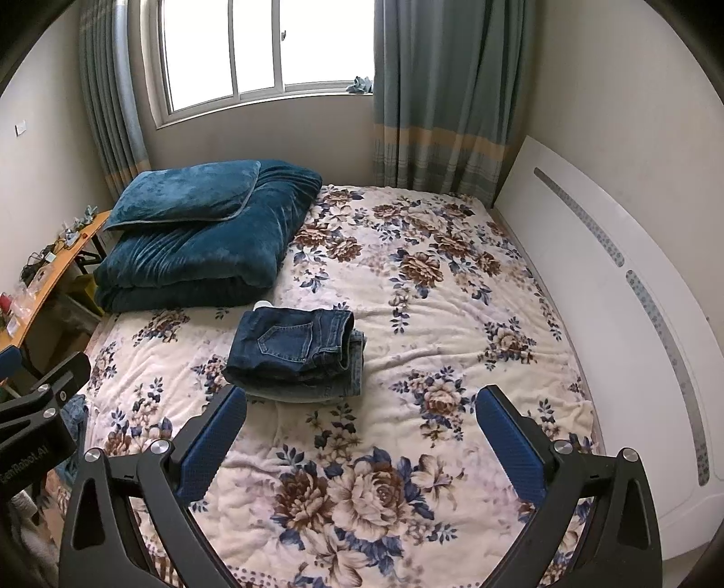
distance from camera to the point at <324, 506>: 19 inches
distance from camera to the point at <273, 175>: 41 inches
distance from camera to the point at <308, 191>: 45 inches
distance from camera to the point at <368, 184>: 61 inches
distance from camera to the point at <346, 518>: 18 inches
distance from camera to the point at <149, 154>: 51 inches
